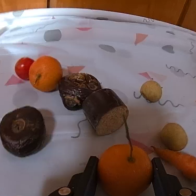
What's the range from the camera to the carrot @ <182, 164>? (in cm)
About 11.8 centimeters.
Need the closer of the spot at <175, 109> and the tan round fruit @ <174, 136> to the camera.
the tan round fruit @ <174, 136>
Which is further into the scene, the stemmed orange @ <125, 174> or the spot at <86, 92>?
The spot at <86, 92>, it's more distant.
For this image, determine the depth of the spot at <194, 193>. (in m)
That's 0.061 meters.
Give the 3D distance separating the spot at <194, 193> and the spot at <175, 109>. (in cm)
About 14.0 centimeters apart.
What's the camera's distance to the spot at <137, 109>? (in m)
The depth is 0.179 meters.
